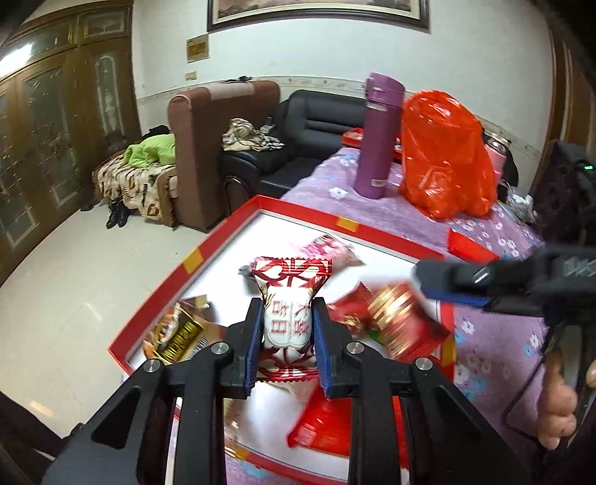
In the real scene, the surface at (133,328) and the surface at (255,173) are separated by 116.3 cm, point to point.
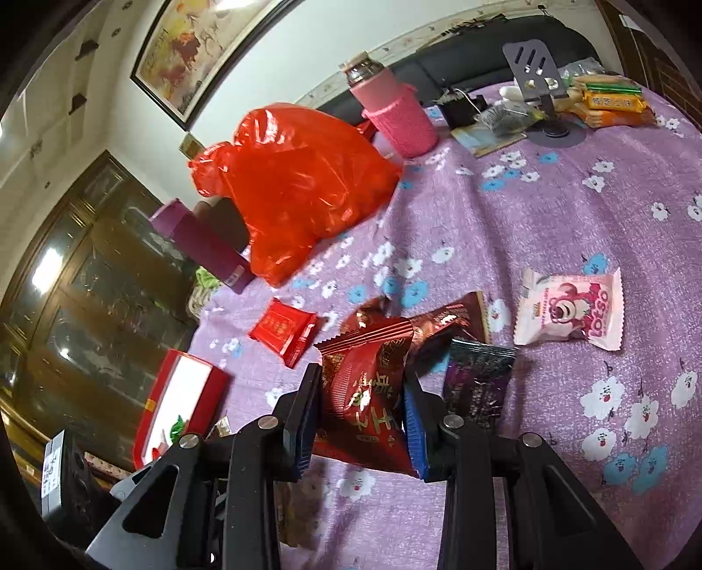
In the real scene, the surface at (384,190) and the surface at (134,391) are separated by 333.1 cm, point to point.
